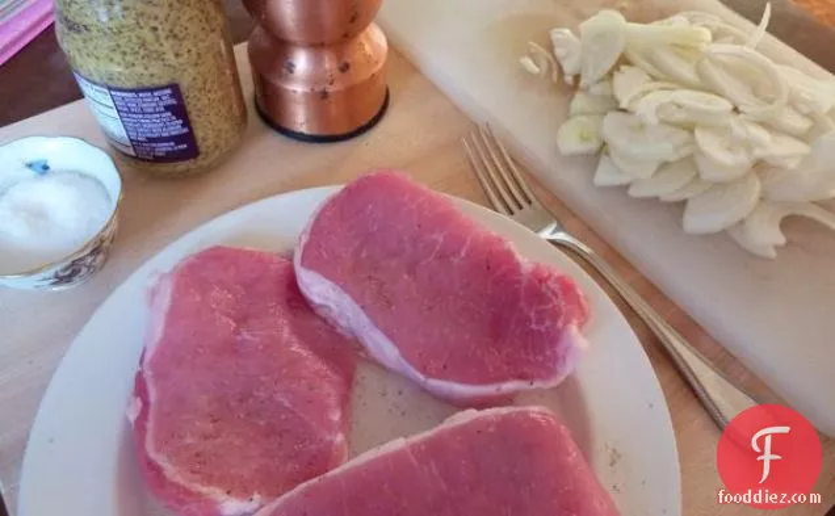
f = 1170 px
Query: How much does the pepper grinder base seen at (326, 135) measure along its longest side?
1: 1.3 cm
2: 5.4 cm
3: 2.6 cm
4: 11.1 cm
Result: 2
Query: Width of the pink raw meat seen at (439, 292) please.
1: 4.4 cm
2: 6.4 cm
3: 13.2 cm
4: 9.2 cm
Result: 2
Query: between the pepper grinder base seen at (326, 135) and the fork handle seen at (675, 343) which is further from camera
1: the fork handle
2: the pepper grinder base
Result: 2
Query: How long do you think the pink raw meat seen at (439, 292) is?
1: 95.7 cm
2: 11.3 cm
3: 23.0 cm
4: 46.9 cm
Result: 2
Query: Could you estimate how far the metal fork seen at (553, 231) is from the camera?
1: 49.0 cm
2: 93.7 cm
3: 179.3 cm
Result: 1
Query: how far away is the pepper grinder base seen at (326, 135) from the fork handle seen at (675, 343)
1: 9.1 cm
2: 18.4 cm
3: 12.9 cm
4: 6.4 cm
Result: 2
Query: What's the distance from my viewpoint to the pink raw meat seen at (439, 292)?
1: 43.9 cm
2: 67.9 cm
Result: 1
